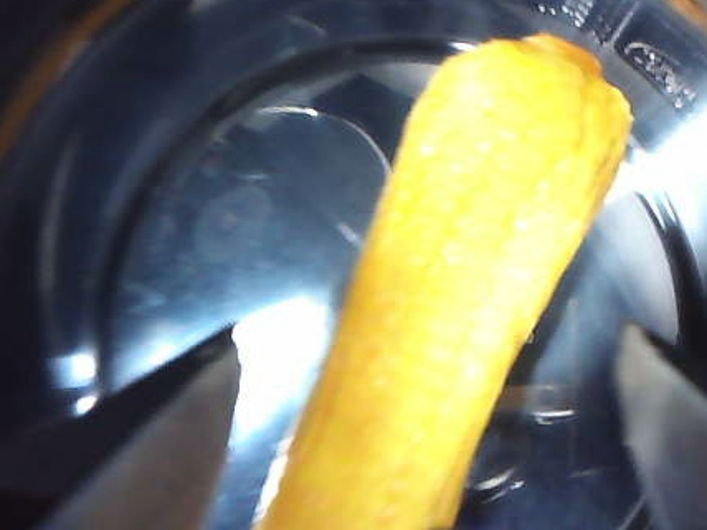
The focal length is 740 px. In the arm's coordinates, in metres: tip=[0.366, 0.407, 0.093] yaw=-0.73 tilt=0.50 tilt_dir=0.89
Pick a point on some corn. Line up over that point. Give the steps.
Corn: at (446, 331)
Spot straight below the gripper: (434, 341)
Gap right in the picture: about 0.002 m
Gap up in the picture: about 0.002 m
Picture right, in the arm's axes = (cos(yaw), sin(yaw)) = (cos(-0.73), sin(-0.73)) = (0.745, -0.667)
Picture up, in the arm's axes = (-sin(yaw), cos(yaw)) = (0.667, 0.745)
Move = gap right * picture right + gap up * picture up = 0.002 * (0.745, -0.667) + 0.002 * (0.667, 0.745) = (0.003, 0.000) m
Goal = tip + move = (0.366, 0.407) + (0.003, 0.000) = (0.369, 0.407) m
Distance to move = sqrt(0.003^2 + 0.000^2) = 0.003 m
Lined up to begin with (within 0.02 m)? 0.003 < 0.02, so yes
